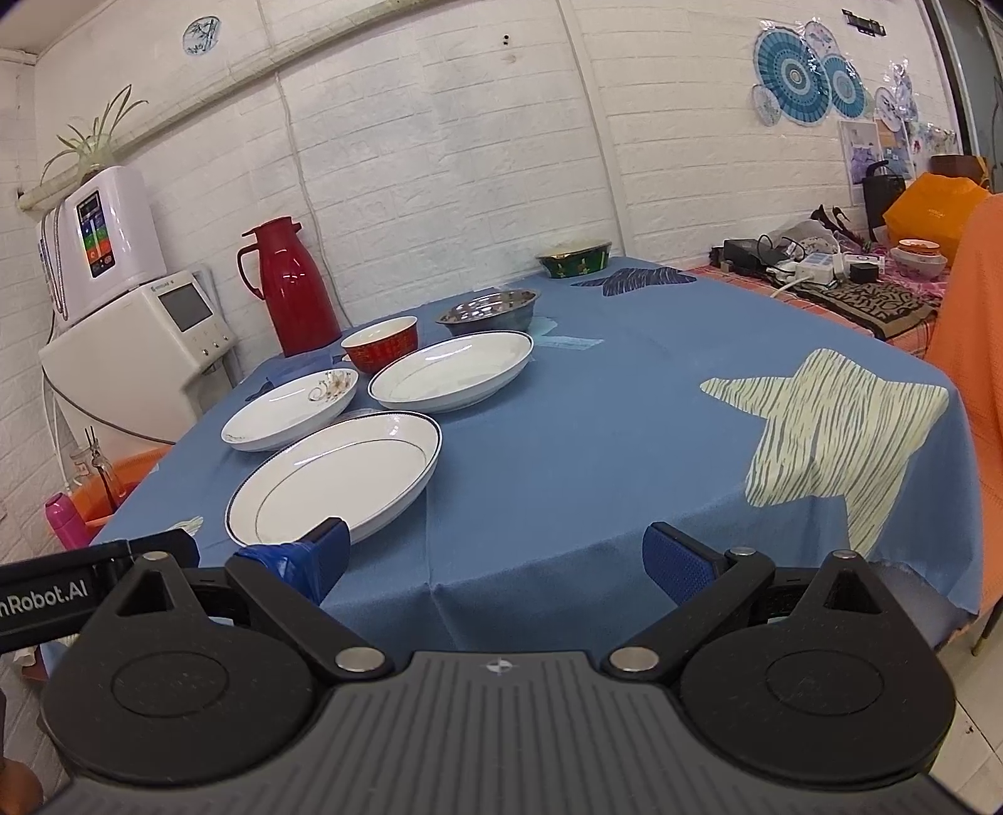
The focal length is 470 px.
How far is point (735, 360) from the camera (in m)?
0.39
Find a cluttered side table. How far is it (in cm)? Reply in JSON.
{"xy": [840, 276], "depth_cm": 76.8}
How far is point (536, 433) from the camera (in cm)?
36.1
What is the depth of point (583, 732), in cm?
4.3
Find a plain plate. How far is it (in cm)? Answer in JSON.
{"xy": [452, 372], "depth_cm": 51.9}
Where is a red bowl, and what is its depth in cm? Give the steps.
Pixel: (381, 343)
Opposite edges: (351, 361), (416, 323)
Size in the image = √((416 − 351)² + (361 − 323)²) = 75 px
Actual size ≈ 9.7 cm
Distance = focal length × actual size / size in the image = 470 × 9.7 / 75 = 60.8 cm
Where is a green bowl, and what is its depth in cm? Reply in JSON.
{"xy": [575, 259], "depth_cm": 88.6}
